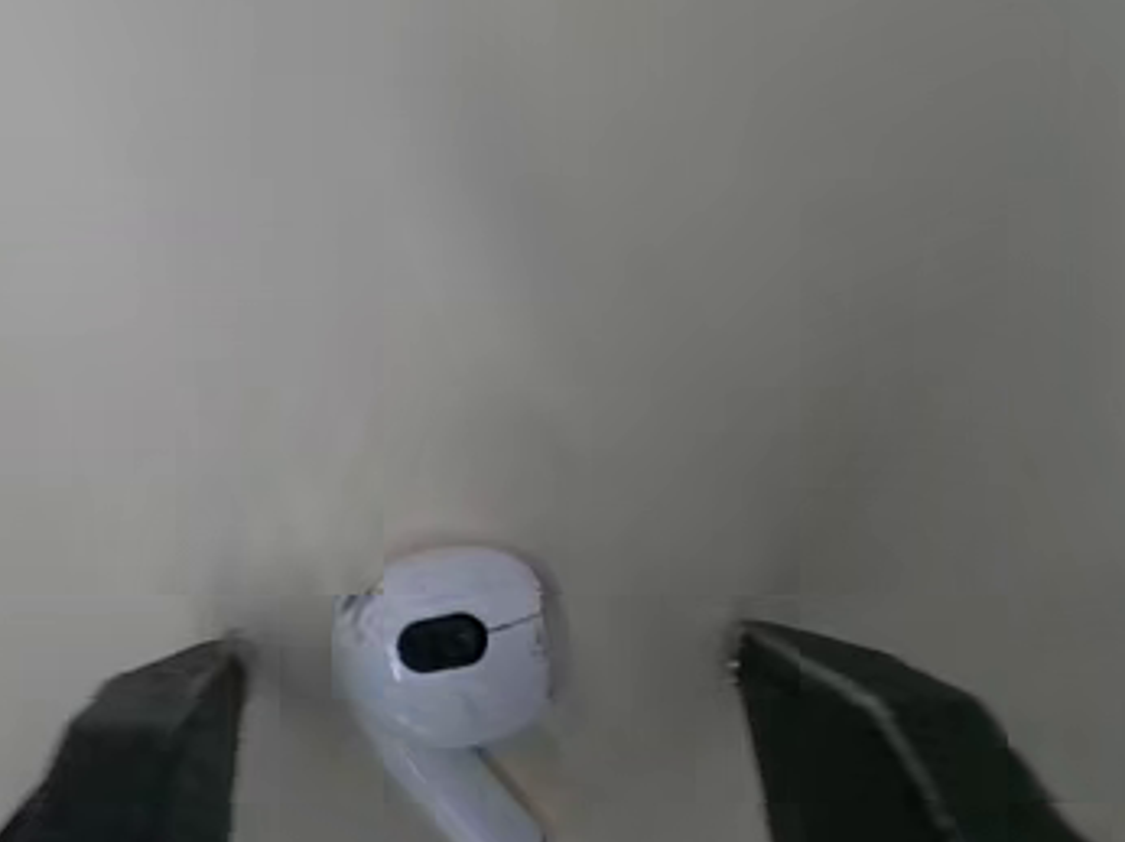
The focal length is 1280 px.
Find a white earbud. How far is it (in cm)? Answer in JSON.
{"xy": [443, 642], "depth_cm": 9.9}
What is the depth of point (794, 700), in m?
0.09
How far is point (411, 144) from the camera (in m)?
0.09
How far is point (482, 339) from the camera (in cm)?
9.3
